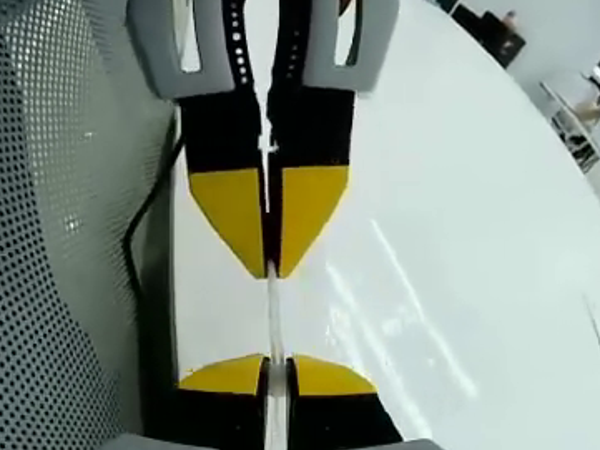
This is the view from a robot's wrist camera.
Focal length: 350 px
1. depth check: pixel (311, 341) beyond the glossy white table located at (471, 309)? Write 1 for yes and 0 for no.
0
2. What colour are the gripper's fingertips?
The gripper's fingertips are yellow.
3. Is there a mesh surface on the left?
Yes, there is.
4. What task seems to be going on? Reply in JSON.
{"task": "handling a thin, pale strand with the gripper fingers"}
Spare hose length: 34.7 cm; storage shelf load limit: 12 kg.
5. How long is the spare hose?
The spare hose is 34.7 cm long.
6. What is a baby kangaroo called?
A joey.
